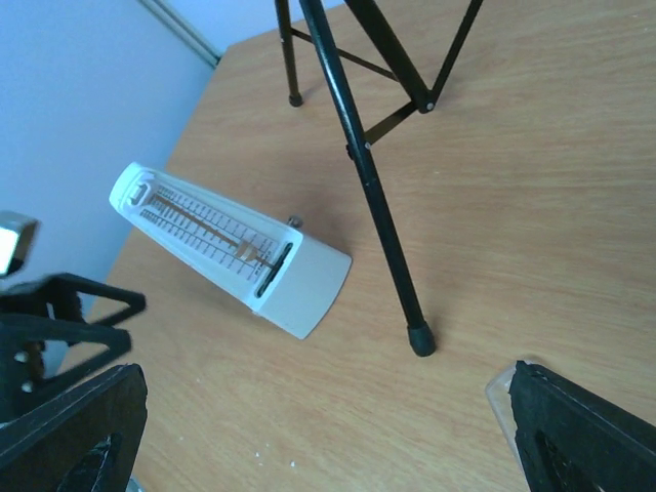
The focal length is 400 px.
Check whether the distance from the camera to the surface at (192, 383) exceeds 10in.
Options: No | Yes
Yes

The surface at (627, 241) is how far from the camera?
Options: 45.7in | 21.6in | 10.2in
10.2in

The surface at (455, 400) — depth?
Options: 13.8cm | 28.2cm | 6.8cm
28.2cm

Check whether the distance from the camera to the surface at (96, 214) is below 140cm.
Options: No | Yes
Yes

